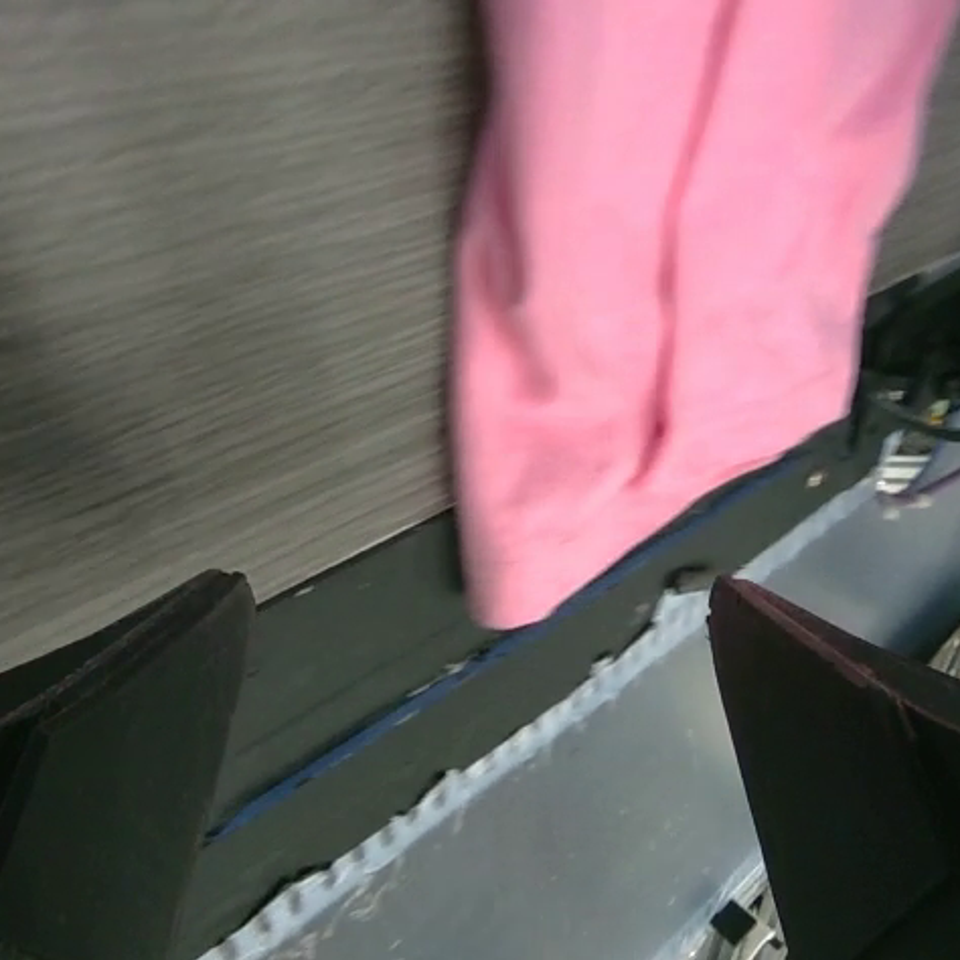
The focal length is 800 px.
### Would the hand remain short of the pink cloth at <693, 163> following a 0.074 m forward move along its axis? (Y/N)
Y

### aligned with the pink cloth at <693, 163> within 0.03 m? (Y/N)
N

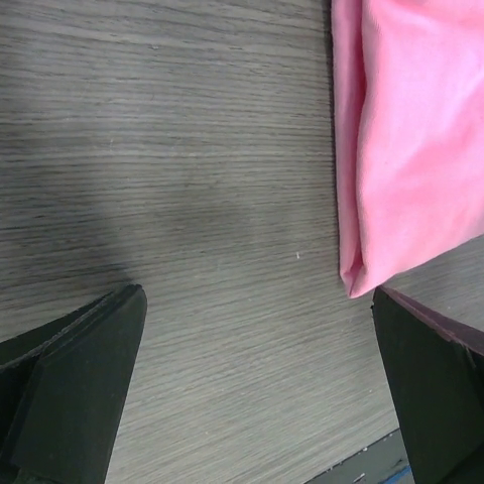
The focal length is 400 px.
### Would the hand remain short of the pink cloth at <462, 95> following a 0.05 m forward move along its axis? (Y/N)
Y

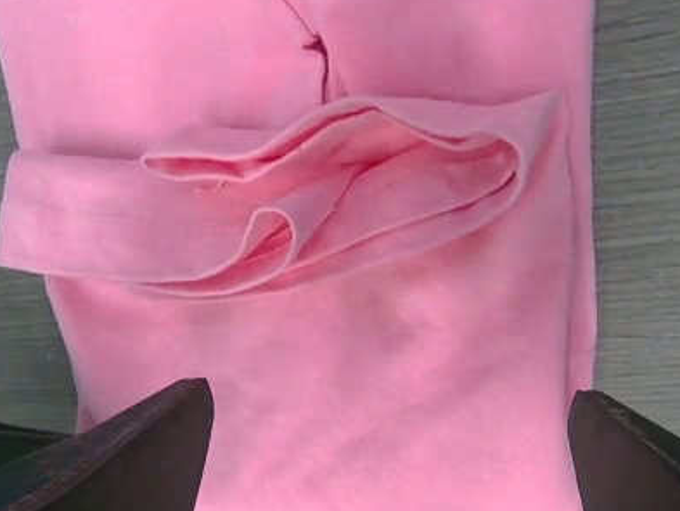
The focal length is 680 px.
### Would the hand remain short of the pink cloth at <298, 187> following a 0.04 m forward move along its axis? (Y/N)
Y

